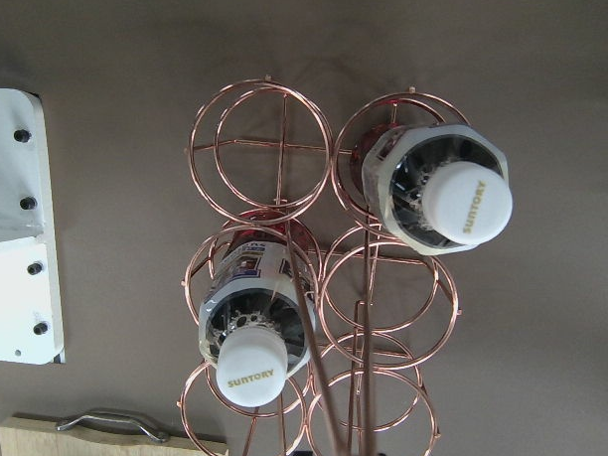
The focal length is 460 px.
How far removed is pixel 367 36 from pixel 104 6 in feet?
0.713

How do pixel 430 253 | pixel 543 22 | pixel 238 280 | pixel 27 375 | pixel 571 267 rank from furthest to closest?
1. pixel 27 375
2. pixel 571 267
3. pixel 543 22
4. pixel 238 280
5. pixel 430 253

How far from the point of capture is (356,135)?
37.8cm

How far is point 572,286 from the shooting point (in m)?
0.384

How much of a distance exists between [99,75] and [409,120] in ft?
0.864

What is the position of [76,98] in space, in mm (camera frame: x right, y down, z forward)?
(-197, -112, 401)

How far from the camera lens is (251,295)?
0.771ft

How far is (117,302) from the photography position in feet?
1.428

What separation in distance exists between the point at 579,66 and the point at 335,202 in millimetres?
214

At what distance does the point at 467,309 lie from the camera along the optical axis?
398 mm

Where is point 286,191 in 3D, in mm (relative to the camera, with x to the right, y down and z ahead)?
(-15, -31, 396)

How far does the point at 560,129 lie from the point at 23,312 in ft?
1.611

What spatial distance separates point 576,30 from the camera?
34.5 centimetres

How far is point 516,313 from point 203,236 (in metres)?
0.279

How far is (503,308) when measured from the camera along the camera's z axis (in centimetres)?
39.4

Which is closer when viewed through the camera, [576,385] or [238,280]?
[238,280]

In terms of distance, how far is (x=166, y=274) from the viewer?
42.4 centimetres

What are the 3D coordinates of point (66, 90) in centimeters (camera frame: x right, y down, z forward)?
(-20.6, -11.9, 40.0)

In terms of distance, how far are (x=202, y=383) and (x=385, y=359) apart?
0.176 metres

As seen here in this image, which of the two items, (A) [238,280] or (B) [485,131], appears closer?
(A) [238,280]

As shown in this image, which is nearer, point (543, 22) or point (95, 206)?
point (543, 22)

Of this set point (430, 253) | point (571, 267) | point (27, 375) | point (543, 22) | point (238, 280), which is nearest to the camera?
point (430, 253)

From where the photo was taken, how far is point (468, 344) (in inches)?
15.91
